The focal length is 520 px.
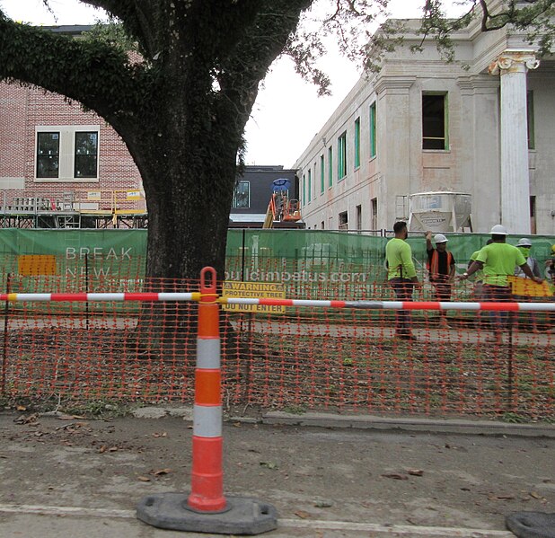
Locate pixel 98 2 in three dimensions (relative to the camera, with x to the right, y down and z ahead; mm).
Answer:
(-2476, -3687, 7148)

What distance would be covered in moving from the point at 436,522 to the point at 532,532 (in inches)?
20.6

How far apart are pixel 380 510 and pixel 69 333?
4602mm

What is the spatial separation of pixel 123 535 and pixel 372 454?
6.83 feet

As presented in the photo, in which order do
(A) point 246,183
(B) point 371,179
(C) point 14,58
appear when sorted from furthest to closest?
(A) point 246,183
(B) point 371,179
(C) point 14,58

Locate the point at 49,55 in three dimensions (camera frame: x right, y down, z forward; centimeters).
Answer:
(-266, -250, 604)

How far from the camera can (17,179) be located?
75.0 ft

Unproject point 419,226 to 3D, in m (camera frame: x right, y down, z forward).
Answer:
(4.98, -1.48, 18.11)

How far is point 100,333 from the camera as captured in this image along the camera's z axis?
270 inches

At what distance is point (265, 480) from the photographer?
361cm

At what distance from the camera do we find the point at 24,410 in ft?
16.4

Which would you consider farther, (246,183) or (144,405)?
(246,183)

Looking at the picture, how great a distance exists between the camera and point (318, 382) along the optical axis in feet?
18.9

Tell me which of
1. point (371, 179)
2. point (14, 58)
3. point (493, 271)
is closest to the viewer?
point (14, 58)

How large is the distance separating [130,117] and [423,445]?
16.2 feet

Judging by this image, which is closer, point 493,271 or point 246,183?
point 493,271

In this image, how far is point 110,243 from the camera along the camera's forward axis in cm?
1070

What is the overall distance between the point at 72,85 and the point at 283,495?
207 inches

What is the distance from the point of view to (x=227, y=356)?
6.18 meters

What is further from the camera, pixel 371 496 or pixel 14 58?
pixel 14 58

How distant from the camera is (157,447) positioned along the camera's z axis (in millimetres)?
4172

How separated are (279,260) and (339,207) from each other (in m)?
17.9

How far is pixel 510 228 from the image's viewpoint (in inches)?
698
